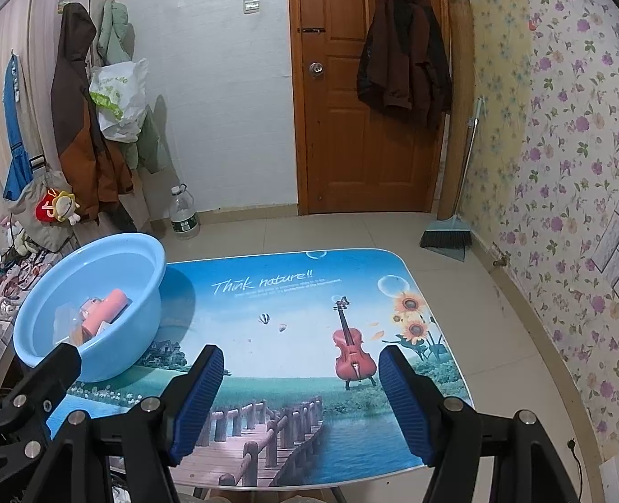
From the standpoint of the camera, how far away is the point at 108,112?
0.749 metres

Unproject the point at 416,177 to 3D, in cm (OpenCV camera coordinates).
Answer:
(68.0, -48.1, 163.2)

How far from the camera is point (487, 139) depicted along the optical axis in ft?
3.799

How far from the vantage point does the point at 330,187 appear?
1.638m

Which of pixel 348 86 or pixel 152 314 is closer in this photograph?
pixel 152 314

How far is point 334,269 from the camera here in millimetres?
436

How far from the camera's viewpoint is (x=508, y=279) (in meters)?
1.099

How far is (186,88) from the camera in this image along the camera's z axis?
120.6 centimetres

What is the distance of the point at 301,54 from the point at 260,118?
426 millimetres

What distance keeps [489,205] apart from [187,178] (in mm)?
1724

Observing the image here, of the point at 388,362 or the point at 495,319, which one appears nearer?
the point at 388,362

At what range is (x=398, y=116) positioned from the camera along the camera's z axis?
4.547 feet

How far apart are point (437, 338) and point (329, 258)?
0.718 feet

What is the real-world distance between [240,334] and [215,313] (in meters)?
0.055

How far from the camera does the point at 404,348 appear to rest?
0.994 feet

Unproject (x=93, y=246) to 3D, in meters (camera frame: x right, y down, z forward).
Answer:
(-0.350, -0.016, 0.347)

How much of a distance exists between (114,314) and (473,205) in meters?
1.669

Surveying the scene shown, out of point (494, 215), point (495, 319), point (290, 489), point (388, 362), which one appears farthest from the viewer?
point (494, 215)

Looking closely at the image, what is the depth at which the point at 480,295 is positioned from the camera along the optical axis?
112.8cm

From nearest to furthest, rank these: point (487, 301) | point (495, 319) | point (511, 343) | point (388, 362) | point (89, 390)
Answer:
point (388, 362) < point (89, 390) < point (511, 343) < point (495, 319) < point (487, 301)

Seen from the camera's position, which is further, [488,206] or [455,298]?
[488,206]

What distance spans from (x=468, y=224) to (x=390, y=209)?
0.534 metres

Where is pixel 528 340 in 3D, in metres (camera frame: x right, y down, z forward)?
(0.969, 0.362, 0.884)
